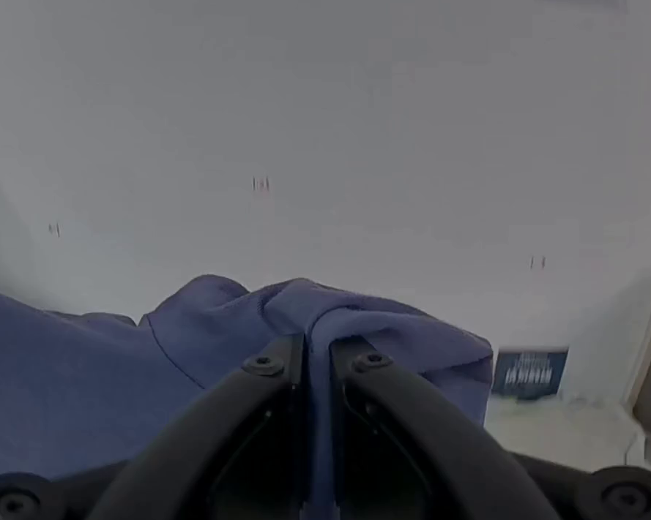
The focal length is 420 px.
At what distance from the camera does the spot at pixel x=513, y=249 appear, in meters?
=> approx. 0.851 m
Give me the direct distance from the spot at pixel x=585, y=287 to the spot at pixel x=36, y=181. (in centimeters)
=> approx. 152.4 cm
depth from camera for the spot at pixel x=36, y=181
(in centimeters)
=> approx. 107.2 cm
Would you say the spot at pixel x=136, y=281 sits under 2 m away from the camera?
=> yes
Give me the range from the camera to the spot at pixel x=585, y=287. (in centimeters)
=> approx. 84.7 cm
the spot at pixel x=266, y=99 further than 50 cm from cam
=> yes
